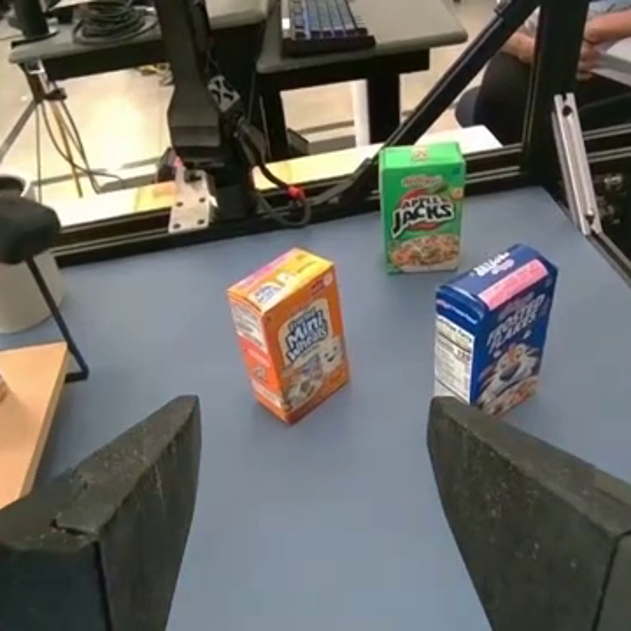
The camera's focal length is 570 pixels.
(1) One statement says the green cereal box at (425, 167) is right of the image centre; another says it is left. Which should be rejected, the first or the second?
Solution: the second
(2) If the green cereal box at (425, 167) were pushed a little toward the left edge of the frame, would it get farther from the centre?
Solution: no
